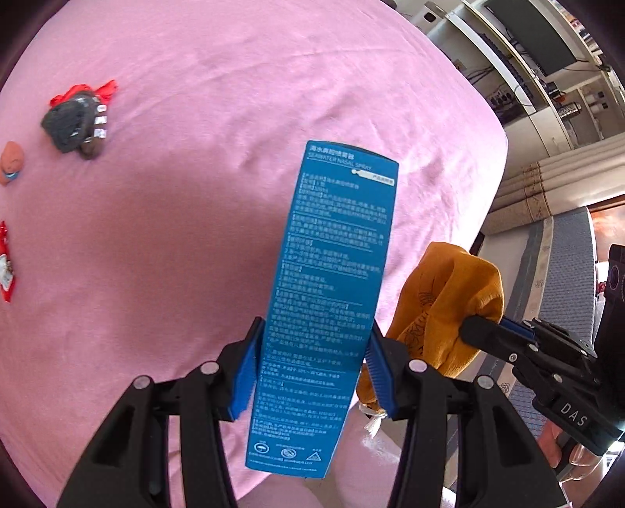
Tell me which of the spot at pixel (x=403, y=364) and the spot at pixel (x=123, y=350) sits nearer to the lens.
spot at pixel (x=403, y=364)
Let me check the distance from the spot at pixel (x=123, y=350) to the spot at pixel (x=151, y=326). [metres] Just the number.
0.041
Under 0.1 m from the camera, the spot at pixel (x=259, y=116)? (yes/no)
No.
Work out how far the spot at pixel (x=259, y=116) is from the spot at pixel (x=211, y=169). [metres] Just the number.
0.080
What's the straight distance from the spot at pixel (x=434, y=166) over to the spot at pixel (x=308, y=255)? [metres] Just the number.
0.287
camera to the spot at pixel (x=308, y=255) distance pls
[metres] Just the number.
0.097
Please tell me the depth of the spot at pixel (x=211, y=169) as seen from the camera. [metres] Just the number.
0.195
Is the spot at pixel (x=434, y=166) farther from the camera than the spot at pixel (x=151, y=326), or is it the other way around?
spot at pixel (x=434, y=166)
